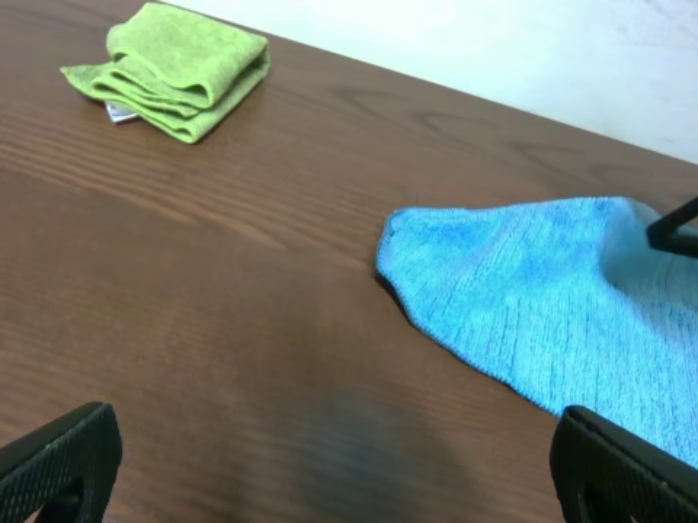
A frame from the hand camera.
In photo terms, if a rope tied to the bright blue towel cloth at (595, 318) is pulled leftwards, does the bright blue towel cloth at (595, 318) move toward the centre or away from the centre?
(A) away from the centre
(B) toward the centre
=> B
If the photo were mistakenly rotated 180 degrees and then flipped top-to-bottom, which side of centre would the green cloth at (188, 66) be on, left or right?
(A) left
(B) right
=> B
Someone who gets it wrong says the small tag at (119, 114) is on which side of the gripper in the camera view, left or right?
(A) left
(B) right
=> B
